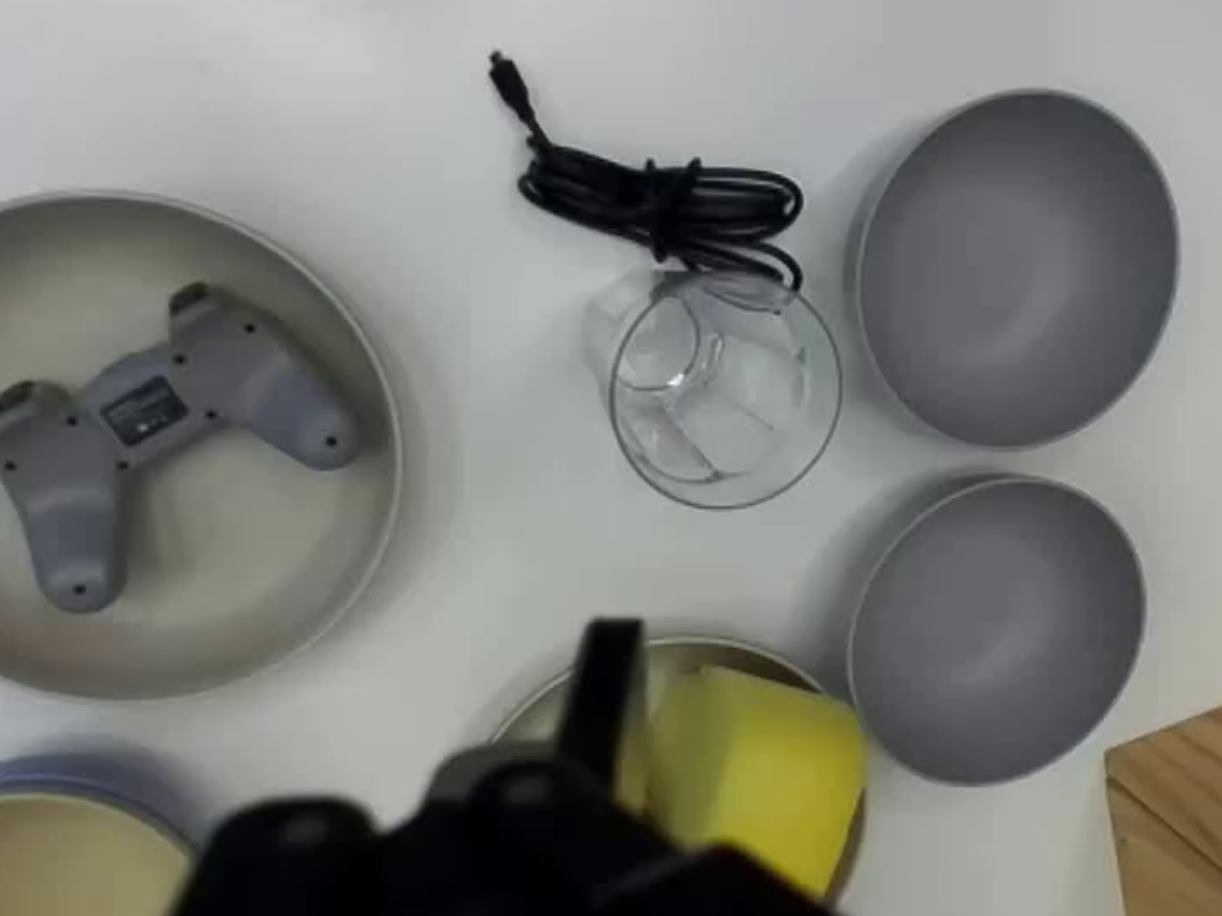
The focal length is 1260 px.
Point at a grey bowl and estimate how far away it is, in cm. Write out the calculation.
Pixel: (994, 643)
Endpoints: (910, 766), (1083, 495)
Apparent size = √((1083 - 910)² + (766 - 495)²) = 322 px
Real size ≈ 17.5 cm
Distance from the camera = focal length · real size / apparent size = 1260 · 17.5 / 322 = 68.5 cm
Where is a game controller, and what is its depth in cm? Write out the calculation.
Pixel: (231, 373)
Endpoints: (21, 518), (301, 351)
Apparent size = √((301 - 21)² + (518 - 351)²) = 326 px
Real size ≈ 13.3 cm
Distance from the camera = focal length · real size / apparent size = 1260 · 13.3 / 326 = 51.4 cm
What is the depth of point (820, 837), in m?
0.573
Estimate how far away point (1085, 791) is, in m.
0.784
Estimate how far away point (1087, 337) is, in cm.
66.5
